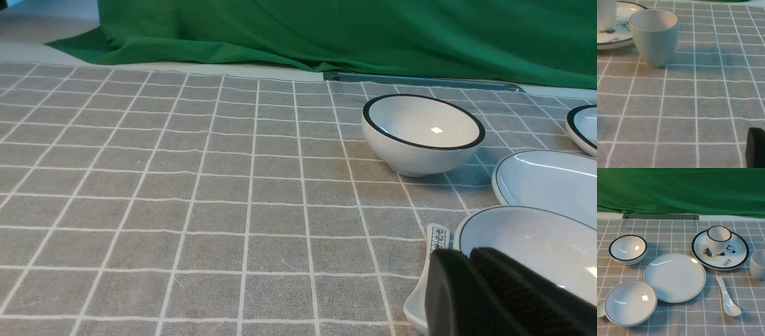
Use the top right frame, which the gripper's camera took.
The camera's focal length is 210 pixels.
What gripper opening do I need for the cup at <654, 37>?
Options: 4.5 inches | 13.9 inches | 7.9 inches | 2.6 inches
2.6 inches

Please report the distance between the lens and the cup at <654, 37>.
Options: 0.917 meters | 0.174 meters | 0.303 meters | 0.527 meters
0.303 meters

